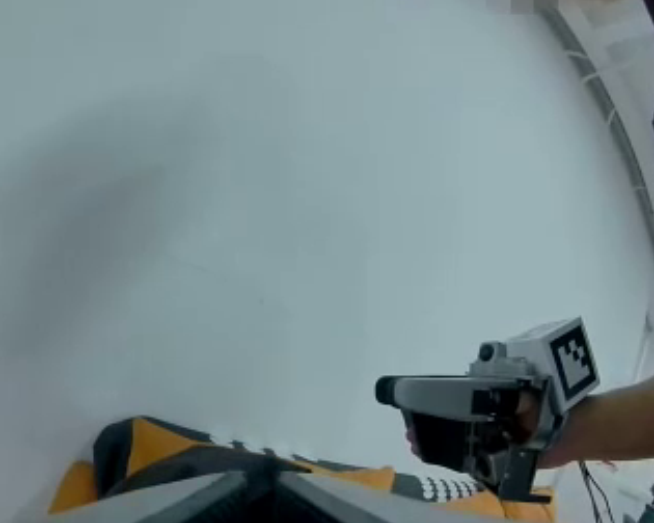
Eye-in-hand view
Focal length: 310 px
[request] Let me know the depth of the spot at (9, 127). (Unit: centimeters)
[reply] 35.0 cm
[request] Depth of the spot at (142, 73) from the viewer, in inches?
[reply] 18.5 in
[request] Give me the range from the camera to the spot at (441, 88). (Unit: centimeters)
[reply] 84.0 cm
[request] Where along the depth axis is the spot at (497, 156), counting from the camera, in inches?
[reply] 37.8 in
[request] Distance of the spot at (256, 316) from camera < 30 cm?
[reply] nope
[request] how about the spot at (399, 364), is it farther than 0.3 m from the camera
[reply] yep
